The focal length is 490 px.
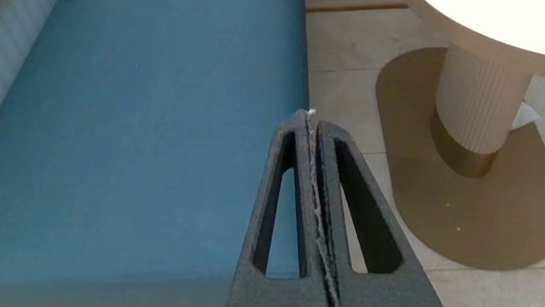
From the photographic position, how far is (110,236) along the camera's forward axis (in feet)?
2.034

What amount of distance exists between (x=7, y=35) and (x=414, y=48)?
1.145 metres

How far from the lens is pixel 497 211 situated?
1.146m

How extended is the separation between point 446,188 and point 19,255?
94.0 centimetres

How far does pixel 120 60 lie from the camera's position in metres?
0.858

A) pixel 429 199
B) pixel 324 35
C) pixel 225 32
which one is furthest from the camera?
pixel 324 35

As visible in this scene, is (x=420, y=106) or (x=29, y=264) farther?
(x=420, y=106)

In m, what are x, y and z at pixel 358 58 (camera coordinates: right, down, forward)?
(0.268, -0.295, 1.529)

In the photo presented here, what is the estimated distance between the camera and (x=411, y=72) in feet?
4.806

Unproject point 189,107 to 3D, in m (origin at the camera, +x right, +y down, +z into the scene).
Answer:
(-0.128, -0.072, 0.764)

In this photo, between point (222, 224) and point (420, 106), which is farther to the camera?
point (420, 106)

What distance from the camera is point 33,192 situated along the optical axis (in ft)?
2.222

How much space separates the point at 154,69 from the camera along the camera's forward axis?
2.733 ft

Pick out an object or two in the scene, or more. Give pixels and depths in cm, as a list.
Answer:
- table pedestal (478, 105): 106.0 cm

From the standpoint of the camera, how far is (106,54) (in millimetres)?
871

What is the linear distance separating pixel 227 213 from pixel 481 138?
2.398 feet

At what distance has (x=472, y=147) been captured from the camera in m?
1.151

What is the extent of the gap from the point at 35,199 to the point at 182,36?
385mm
